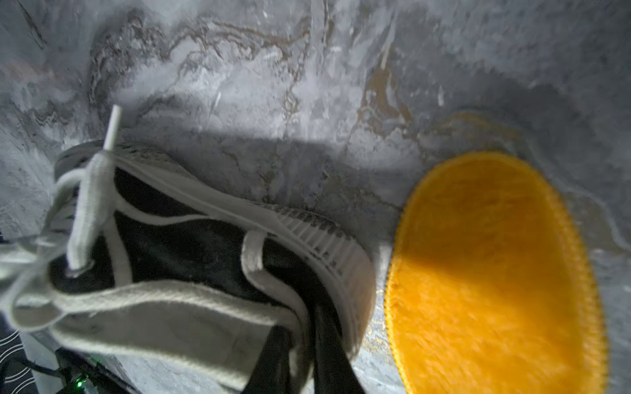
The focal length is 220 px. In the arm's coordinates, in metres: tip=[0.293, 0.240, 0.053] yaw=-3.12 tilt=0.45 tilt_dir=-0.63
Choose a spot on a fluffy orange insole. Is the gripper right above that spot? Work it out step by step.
Fluffy orange insole: at (494, 319)
Where the gripper would land: (307, 318)
Gap right in the picture ≈ 0.079 m
Gap up in the picture ≈ -0.005 m
Picture right, in the arm's axes = (cos(yaw), sin(yaw)) = (cos(-3.12), sin(-3.12)) = (-1.000, -0.022)
Picture up, in the arm's axes = (-sin(yaw), cos(yaw)) = (0.022, -1.000)
Move = gap right · picture right + gap up · picture up = 0.079 · (-1.000, -0.022) + (-0.005) · (0.022, -1.000) = (-0.079, 0.003) m
Goal = tip + move = (0.293, 0.240) + (-0.079, 0.003) = (0.214, 0.243) m
Length of the move = √((-0.079)² + 0.003²) = 0.079 m
Lined up (within 0.02 m)? 0.079 ≥ 0.02, so no
